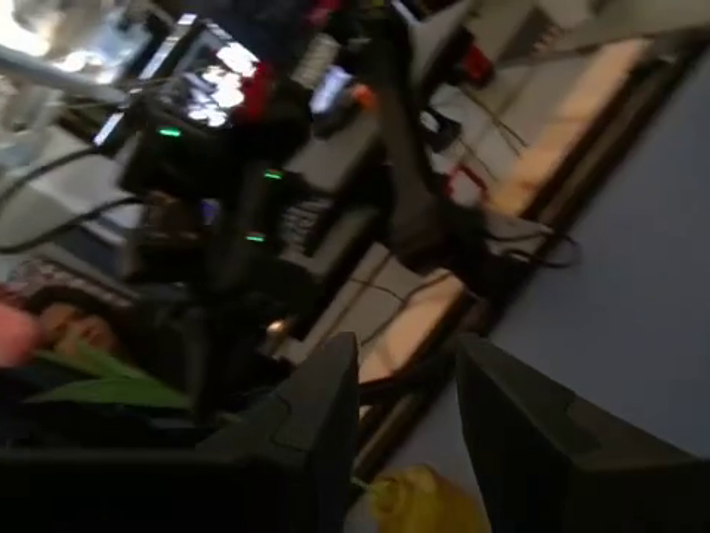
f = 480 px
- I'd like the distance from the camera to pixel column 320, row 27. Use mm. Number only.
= 515
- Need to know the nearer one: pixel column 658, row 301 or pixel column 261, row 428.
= pixel column 261, row 428
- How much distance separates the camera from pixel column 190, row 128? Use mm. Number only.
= 366
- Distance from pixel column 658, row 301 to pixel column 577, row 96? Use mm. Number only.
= 390
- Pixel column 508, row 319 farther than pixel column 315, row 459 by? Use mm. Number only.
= 492
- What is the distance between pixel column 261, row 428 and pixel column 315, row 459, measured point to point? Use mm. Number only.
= 8
